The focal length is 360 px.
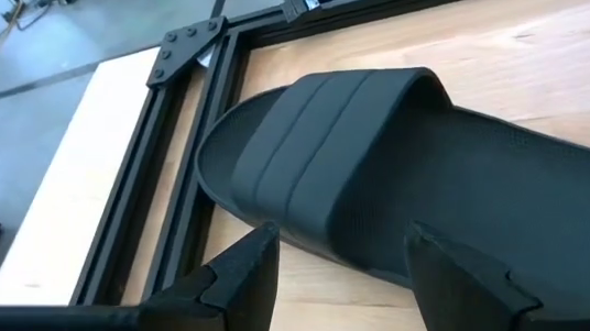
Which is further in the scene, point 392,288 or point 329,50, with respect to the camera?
point 329,50

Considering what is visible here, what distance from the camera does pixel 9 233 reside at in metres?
1.809

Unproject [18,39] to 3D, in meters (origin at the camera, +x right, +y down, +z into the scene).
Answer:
(-2.272, -1.039, 2.954)

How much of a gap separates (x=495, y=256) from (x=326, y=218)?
0.236 ft

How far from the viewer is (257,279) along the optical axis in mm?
79

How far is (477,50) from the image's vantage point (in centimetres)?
22.0

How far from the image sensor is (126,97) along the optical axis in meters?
0.357

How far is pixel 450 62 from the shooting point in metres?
0.223

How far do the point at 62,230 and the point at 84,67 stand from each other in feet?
7.863

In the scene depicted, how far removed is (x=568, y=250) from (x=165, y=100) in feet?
0.923

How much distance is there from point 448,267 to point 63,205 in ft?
1.155

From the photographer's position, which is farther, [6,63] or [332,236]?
[6,63]

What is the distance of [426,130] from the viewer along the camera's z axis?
0.567ft

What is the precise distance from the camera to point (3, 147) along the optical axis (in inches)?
87.71

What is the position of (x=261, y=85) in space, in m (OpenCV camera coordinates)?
(-0.026, -0.062, 0.279)

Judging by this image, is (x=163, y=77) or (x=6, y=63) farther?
(x=6, y=63)

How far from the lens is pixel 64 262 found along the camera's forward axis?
0.288 m

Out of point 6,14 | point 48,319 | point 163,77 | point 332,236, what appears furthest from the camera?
point 6,14

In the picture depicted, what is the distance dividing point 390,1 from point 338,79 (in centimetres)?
12.2

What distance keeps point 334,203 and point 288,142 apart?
0.136 feet

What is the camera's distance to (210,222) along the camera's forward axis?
9.12 inches

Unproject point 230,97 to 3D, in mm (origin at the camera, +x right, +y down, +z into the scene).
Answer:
(-49, -52, 276)

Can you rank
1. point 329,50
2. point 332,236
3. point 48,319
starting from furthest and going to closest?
point 329,50
point 332,236
point 48,319
